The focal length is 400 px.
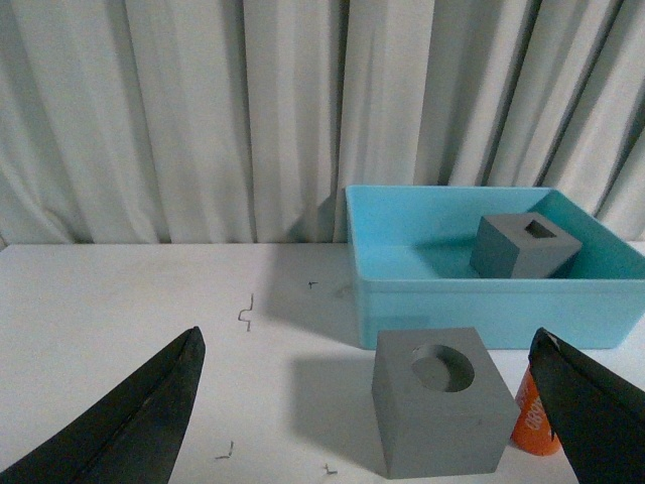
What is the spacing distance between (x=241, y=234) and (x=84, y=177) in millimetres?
230

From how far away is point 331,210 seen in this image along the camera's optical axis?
608 mm

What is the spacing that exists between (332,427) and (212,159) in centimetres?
37.7

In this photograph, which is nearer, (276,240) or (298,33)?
(298,33)

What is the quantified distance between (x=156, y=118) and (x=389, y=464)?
472 millimetres

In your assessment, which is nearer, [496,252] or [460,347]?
[460,347]

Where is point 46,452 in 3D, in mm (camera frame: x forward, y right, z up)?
(62, -43, -32)

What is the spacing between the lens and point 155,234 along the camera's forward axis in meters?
0.629

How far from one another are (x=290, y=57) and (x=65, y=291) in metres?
0.416

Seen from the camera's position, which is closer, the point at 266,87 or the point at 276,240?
the point at 266,87

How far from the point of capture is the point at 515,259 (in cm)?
48.3

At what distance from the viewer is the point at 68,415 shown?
37.0 centimetres

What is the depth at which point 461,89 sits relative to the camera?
1.740ft

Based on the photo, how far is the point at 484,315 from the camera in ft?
1.341

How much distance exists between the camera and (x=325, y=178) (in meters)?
0.576

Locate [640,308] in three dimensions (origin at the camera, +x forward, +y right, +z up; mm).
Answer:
(407, 325, -61)

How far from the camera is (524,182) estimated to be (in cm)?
59.4
